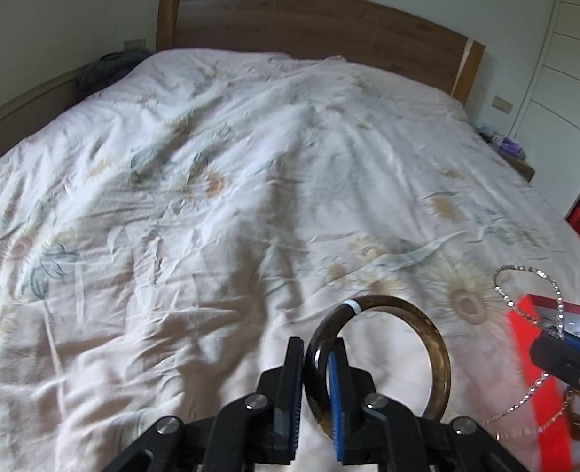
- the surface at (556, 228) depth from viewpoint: 478mm.
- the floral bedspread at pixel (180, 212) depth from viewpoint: 330mm.
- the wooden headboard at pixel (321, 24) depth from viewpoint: 1249mm.
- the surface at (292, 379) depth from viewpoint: 87mm.
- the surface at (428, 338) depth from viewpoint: 125mm.
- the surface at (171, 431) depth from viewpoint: 60mm.
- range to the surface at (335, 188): 407mm.
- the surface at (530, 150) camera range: 1355mm.
